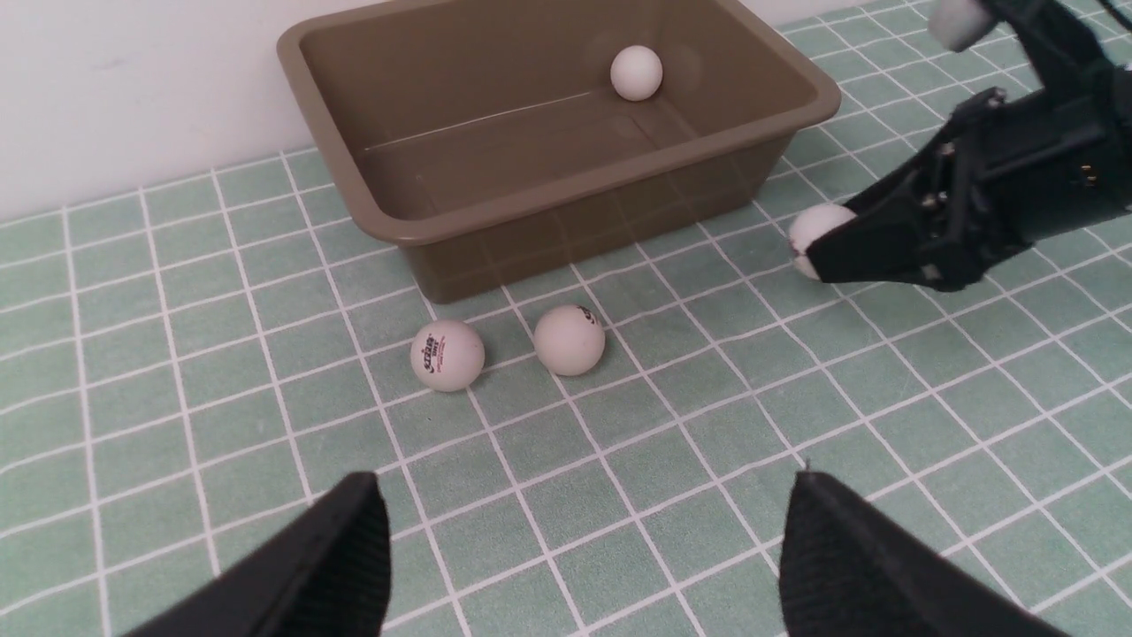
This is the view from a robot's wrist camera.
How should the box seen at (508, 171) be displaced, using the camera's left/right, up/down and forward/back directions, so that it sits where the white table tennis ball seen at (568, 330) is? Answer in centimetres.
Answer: Right 4.2 cm; down 11.3 cm; back 14.1 cm
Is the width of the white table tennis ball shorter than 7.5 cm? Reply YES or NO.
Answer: YES
